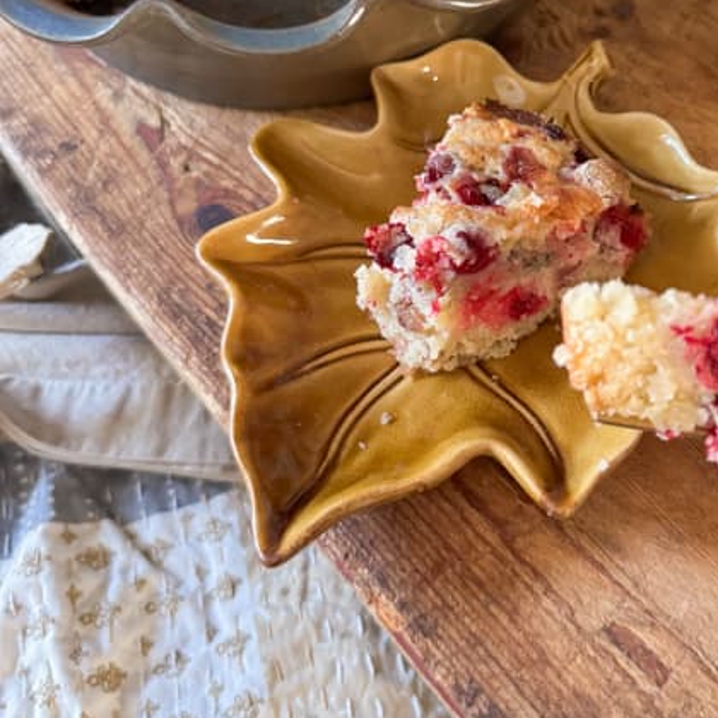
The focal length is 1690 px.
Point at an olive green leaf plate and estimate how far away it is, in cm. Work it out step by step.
Pixel: (337, 354)
Opposite edges: (235, 447), (665, 123)
Apparent span = sqrt((665 - 235)^2 + (447 - 123)^2) = 538 px
True span: about 16.6 cm
Distance = focal length * true span / apparent span = 1690 * 16.6 / 538 = 52.1 cm
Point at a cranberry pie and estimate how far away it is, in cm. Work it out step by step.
Pixel: (496, 236)
Opposite edges: (380, 329), (595, 158)
Apparent span = sqrt((595 - 380)^2 + (329 - 158)^2) = 275 px
True span: about 8.4 cm
Distance = focal length * true span / apparent span = 1690 * 8.4 / 275 = 51.6 cm
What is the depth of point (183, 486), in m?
0.631
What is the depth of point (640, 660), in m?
0.491
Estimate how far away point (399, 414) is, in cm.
51.1
